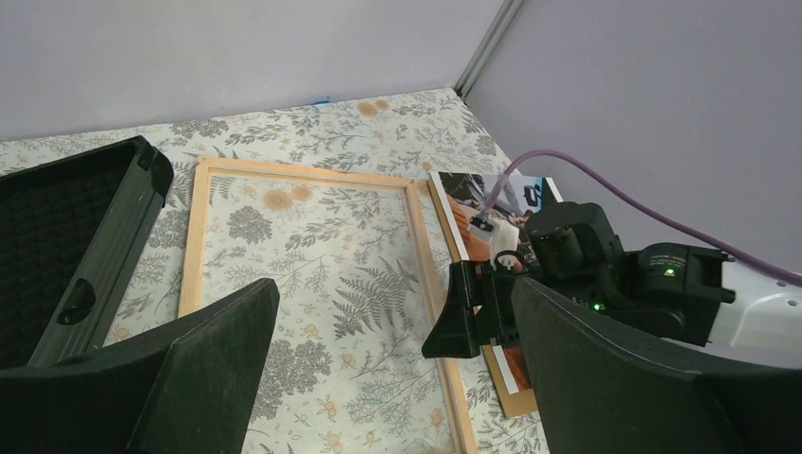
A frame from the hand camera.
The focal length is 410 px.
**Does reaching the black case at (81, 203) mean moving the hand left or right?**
left

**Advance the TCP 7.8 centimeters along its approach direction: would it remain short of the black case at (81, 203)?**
yes

